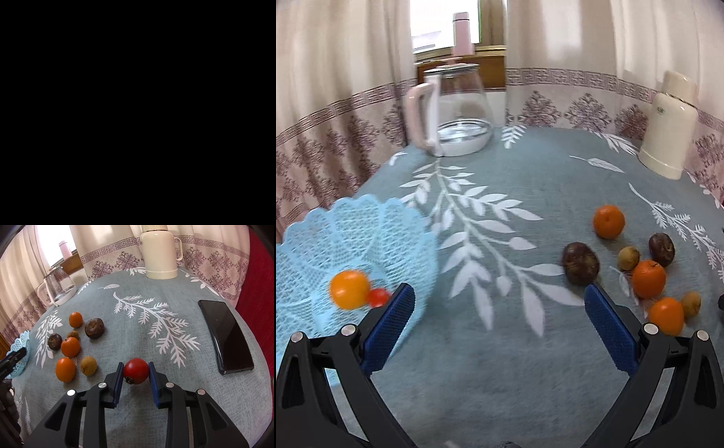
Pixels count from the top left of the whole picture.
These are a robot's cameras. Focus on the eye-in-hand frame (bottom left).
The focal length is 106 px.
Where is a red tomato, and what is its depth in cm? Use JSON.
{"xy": [135, 370], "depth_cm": 10.3}
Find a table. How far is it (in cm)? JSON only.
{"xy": [137, 331], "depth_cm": 17.9}
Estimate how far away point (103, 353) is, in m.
0.165
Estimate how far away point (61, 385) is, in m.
0.137
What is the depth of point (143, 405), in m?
0.103
